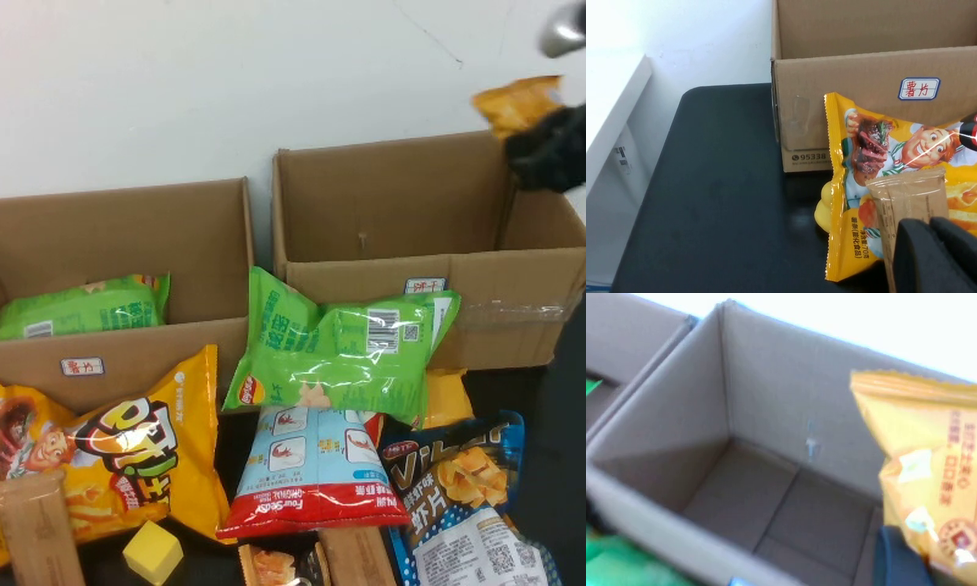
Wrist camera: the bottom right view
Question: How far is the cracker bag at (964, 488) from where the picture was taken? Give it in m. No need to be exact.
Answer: 0.10 m, roughly.

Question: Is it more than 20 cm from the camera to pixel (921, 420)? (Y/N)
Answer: N

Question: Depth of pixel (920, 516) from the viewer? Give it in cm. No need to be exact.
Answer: Roughly 10 cm.

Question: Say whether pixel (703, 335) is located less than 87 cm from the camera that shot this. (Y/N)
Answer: Y

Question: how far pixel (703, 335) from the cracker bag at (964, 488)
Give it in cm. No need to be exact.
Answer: That's roughly 32 cm.

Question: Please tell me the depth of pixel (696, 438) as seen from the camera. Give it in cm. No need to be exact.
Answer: It's about 44 cm away.

